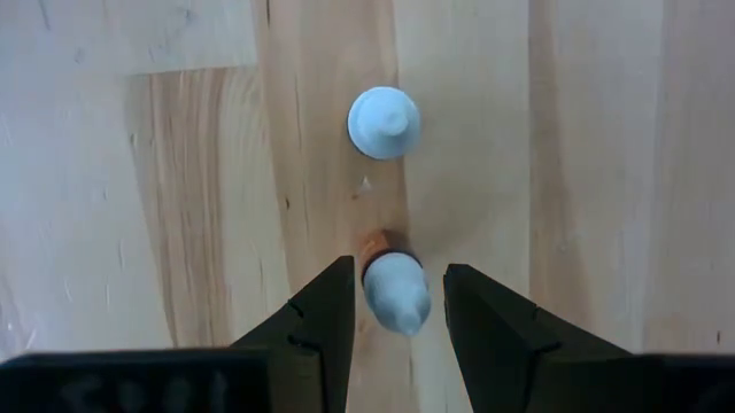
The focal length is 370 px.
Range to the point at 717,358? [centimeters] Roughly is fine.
Approx. 4 centimeters.
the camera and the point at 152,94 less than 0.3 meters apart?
Yes.
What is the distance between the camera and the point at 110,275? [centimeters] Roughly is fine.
Approx. 12 centimeters.
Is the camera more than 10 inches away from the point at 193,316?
No.
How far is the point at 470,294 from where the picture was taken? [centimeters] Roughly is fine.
Approx. 9 centimeters.
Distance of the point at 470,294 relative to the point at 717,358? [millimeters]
Approx. 50 millimeters.
